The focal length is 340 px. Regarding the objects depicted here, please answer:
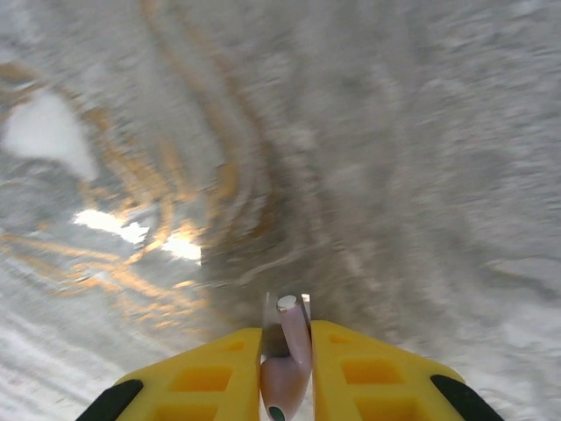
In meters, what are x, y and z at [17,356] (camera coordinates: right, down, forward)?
(-0.079, 0.044, 0.102)

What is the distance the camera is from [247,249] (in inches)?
3.38

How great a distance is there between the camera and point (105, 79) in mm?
73

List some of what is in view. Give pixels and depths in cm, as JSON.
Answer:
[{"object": "pale pink earbud", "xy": [282, 378], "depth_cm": 8.9}]

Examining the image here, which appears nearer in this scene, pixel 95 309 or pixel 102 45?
pixel 102 45

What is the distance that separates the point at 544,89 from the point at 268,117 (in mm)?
57

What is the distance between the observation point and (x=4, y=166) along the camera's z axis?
0.081 m

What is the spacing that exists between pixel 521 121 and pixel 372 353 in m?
0.059

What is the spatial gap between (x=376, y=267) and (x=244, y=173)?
40mm

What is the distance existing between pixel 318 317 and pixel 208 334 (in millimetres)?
32

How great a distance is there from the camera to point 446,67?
6.9cm

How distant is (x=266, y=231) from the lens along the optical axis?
0.275ft

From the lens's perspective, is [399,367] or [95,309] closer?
[399,367]

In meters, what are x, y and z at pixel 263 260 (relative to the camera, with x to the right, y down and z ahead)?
(-0.005, 0.012, 0.087)

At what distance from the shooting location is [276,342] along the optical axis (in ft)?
0.312

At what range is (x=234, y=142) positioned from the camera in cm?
7.6

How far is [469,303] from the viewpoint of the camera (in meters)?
0.089

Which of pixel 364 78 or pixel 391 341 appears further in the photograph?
pixel 391 341
